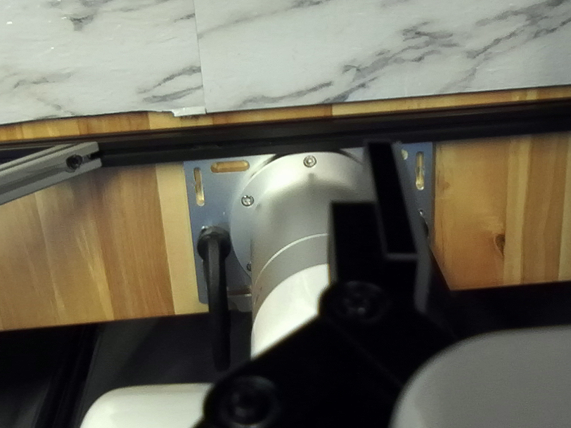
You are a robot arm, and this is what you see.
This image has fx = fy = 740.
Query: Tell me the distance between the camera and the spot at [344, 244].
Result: 127 millimeters
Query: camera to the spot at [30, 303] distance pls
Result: 597 millimeters
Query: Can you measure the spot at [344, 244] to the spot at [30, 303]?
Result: 520 millimeters
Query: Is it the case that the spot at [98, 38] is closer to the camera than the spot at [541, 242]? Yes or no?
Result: yes
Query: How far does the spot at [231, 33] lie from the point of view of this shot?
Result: 507 millimeters
